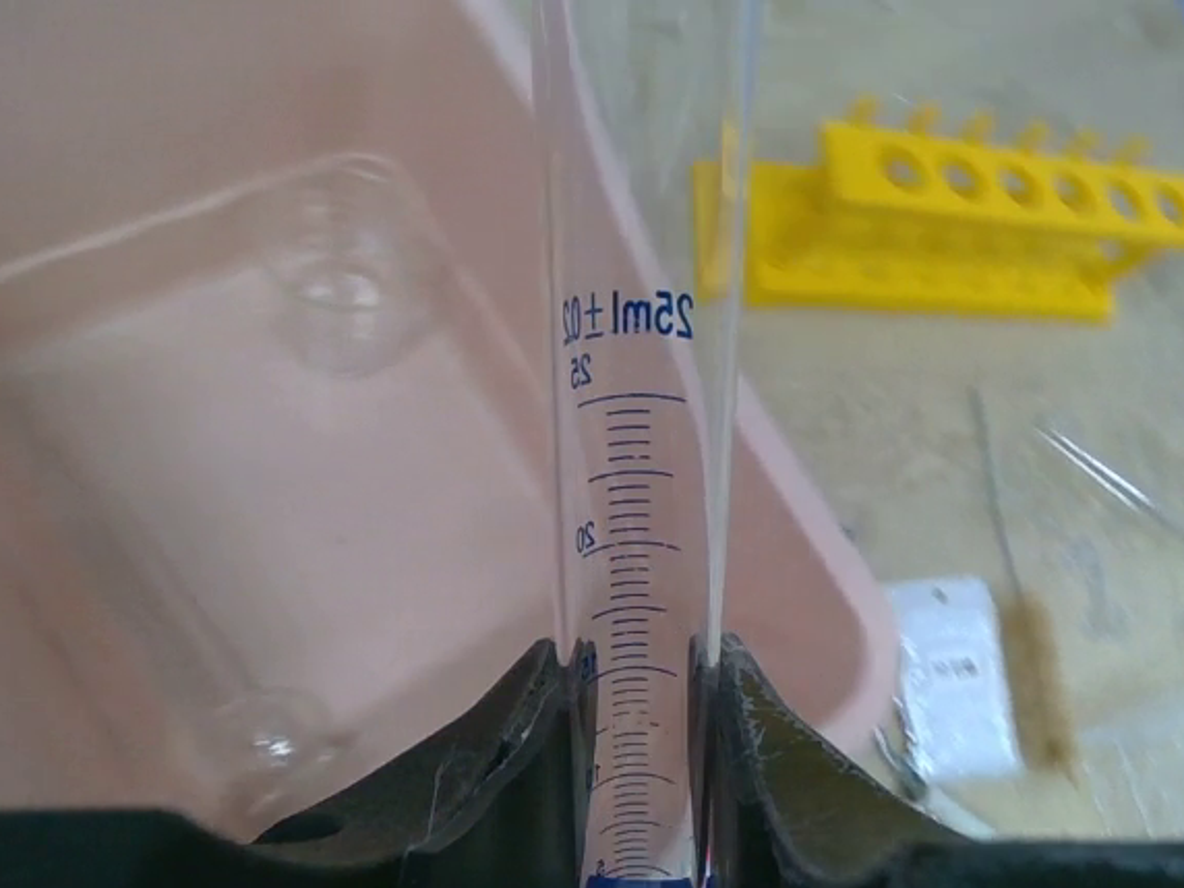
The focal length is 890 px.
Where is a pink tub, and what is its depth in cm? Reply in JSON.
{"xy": [46, 139], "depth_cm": 26.2}
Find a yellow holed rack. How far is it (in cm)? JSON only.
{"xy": [930, 226], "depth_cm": 38.6}
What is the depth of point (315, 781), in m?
0.319
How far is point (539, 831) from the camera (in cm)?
9.8
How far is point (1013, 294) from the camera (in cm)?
48.6
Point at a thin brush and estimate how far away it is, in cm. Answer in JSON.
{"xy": [1027, 632], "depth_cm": 45.0}
